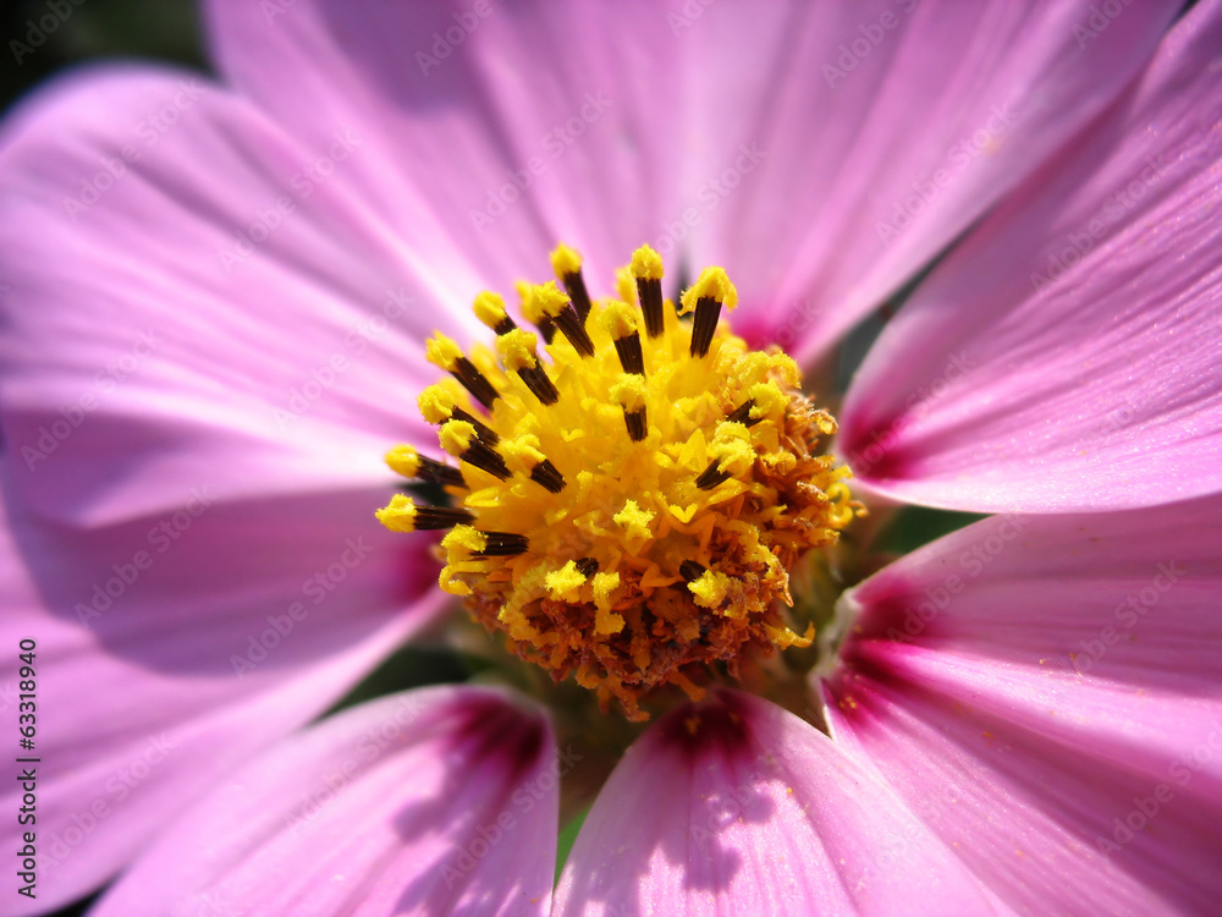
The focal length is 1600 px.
For the yellow disc floret seen at x=625, y=481, is its width over 0.03 m? (yes/no) Answer: no
Depth of the yellow disc floret seen at x=625, y=481 from the viewer (meters)? Leave out the unit. Answer: 0.05
